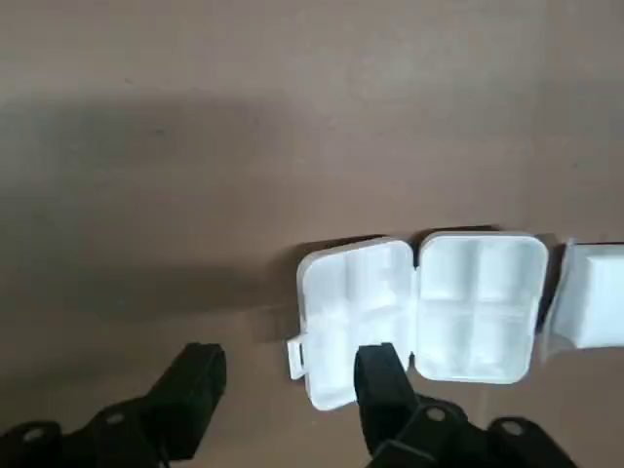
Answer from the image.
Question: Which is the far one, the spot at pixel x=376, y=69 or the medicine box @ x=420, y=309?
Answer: medicine box @ x=420, y=309

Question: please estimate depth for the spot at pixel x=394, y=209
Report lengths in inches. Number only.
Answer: 9.4

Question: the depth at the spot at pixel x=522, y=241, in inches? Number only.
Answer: 9.2

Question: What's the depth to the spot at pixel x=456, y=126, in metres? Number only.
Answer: 0.227

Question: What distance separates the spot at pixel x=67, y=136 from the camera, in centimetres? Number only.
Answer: 20.2

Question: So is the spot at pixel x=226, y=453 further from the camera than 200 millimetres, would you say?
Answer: yes

